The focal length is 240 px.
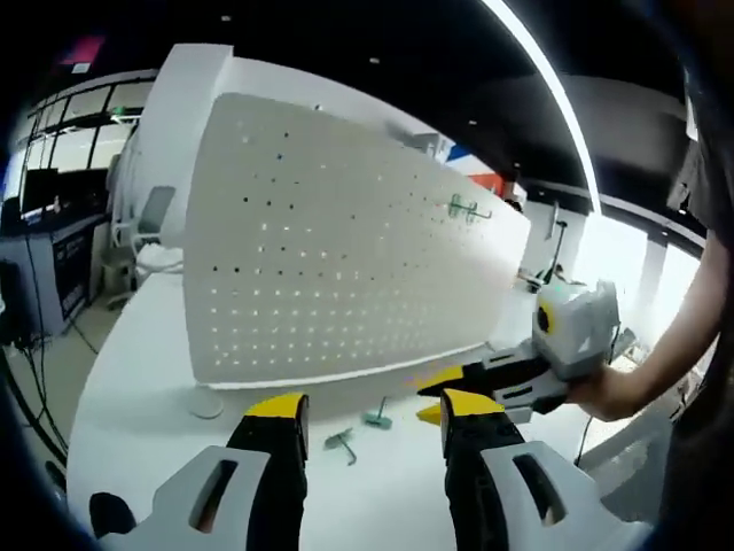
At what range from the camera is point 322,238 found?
28.3 centimetres

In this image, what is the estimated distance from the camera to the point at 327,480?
0.195 meters

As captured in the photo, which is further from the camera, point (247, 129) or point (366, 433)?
point (366, 433)

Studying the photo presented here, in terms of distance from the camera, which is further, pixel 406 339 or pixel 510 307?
pixel 510 307

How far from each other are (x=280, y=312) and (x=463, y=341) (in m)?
0.451

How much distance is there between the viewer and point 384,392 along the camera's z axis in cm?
37.2

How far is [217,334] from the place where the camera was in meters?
0.251

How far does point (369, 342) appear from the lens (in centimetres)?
38.5

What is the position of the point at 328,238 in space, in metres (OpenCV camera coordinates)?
(-0.051, -0.050, 0.287)

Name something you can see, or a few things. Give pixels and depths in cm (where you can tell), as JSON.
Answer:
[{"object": "white pegboard mounting plate", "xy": [344, 242], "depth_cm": 30.0}, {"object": "white table", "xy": [149, 380]}]

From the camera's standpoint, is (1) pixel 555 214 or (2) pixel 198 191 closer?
(2) pixel 198 191

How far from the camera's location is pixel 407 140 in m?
2.945

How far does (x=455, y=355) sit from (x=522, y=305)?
3.214ft

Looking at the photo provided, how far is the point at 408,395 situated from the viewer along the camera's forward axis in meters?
0.375

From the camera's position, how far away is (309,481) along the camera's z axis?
188 mm

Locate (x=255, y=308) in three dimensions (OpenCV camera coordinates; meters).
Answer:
(-0.139, 0.033, 0.268)

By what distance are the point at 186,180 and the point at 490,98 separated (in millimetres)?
3377

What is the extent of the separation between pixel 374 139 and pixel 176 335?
1.510 ft
